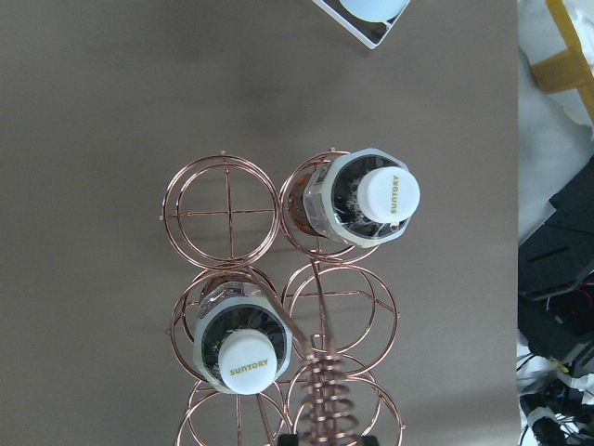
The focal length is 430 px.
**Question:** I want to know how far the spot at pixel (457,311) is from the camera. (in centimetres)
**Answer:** Estimated at 53.4 centimetres.

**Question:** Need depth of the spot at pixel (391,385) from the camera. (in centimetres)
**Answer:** It's about 53.8 centimetres away.

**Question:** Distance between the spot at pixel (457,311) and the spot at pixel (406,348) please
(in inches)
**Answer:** approx 3.0 inches

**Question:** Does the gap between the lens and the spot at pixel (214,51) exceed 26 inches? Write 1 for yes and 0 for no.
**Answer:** 0

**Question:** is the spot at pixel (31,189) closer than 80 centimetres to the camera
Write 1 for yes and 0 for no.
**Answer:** 1

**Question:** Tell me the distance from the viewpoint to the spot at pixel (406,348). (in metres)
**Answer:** Around 0.532 metres.

